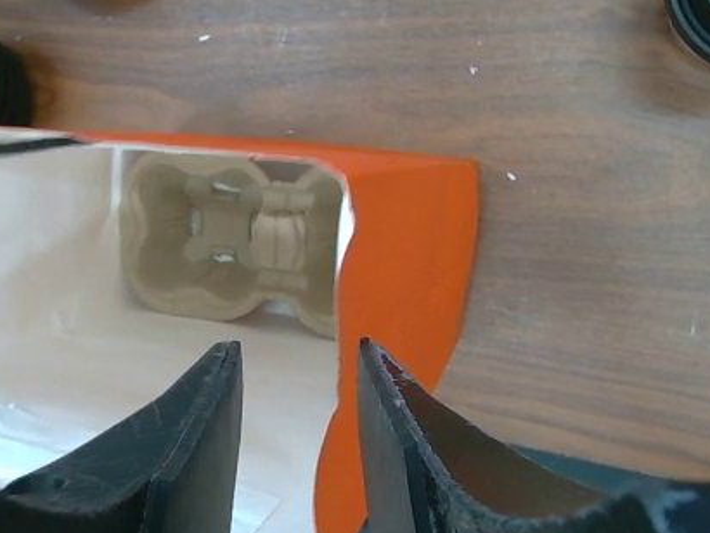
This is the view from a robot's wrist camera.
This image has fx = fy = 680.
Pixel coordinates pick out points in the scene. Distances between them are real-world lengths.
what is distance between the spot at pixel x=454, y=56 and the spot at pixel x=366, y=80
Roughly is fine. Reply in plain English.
Roughly 5 centimeters.
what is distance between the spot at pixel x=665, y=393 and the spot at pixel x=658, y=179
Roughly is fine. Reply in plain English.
Roughly 12 centimeters.
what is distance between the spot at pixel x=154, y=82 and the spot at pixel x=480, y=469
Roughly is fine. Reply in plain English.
Roughly 43 centimeters.
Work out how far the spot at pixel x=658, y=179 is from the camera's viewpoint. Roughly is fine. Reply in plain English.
Somewhere near 38 centimeters.
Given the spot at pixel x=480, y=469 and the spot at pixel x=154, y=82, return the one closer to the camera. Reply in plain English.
The spot at pixel x=480, y=469 is closer to the camera.
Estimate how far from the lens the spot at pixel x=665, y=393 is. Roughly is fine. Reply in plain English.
Roughly 40 centimeters.
